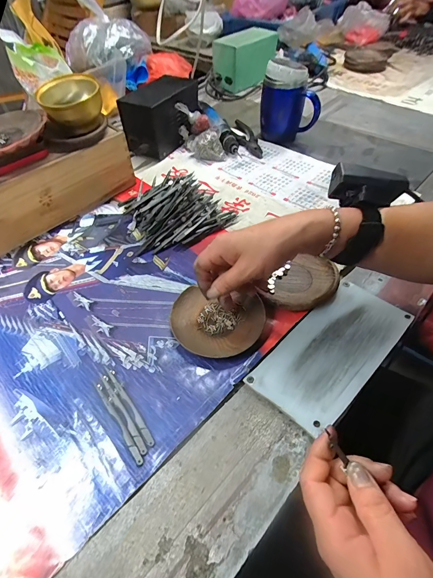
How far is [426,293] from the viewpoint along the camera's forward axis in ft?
1.298

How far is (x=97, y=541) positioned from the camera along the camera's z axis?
0.242 metres

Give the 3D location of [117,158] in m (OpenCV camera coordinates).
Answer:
(-0.174, -0.226, 0.534)

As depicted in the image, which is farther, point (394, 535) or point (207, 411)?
point (207, 411)

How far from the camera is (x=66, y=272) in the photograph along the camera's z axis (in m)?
0.446

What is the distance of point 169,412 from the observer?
308mm

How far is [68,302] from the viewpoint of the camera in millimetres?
409

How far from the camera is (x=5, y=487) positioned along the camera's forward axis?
0.883 ft

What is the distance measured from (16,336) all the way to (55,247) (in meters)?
0.167

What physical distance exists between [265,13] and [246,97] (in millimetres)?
488

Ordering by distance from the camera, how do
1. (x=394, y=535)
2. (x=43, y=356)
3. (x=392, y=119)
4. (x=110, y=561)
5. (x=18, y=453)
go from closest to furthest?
(x=394, y=535) → (x=110, y=561) → (x=18, y=453) → (x=43, y=356) → (x=392, y=119)

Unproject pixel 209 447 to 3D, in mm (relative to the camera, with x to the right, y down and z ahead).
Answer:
(-7, 156, 289)

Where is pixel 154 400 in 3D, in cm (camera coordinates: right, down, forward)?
(-6.7, 12.1, 31.5)

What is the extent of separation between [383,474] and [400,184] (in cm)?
26.4

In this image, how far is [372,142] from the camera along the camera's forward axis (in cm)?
66.0

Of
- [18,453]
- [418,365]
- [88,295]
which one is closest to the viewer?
[18,453]

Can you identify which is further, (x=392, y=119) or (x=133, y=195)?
(x=392, y=119)

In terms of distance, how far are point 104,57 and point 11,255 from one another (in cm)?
61.6

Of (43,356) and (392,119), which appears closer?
(43,356)

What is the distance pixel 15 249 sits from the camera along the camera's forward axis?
487mm

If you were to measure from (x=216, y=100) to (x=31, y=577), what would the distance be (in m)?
0.948

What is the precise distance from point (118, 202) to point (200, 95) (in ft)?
1.538

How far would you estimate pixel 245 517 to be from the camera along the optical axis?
0.252 metres
